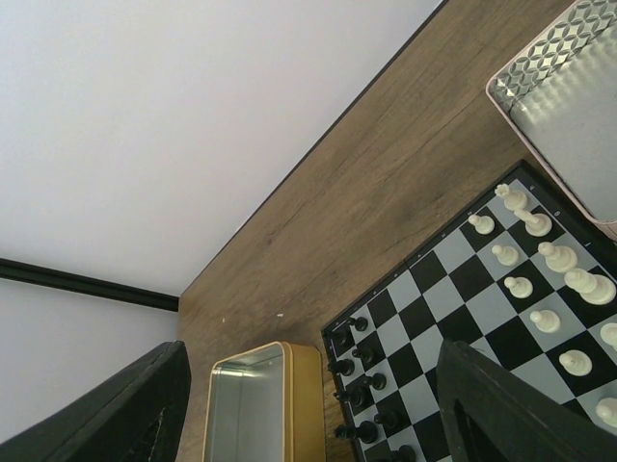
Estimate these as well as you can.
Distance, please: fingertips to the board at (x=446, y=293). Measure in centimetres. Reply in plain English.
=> Straight-line range from the fingertips to the board at (x=446, y=293): 27.3 cm.
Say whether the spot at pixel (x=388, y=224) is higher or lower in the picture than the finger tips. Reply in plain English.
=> The spot at pixel (x=388, y=224) is higher in the picture.
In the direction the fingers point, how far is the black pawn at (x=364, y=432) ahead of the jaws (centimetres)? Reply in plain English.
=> The forward distance from the fingertips along the approach axis to the black pawn at (x=364, y=432) is 16.2 cm.
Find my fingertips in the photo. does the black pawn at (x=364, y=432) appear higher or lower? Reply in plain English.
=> The black pawn at (x=364, y=432) is lower in the photo.
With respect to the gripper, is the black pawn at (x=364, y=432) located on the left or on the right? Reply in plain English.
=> To reach the black pawn at (x=364, y=432), the hand has to go right.
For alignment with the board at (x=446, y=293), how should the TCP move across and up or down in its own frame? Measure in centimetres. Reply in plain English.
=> In the end effector's frame, pointing the fingers straight at the board at (x=446, y=293) calls for a shift of 12.1 cm to the right and 12.2 cm down.
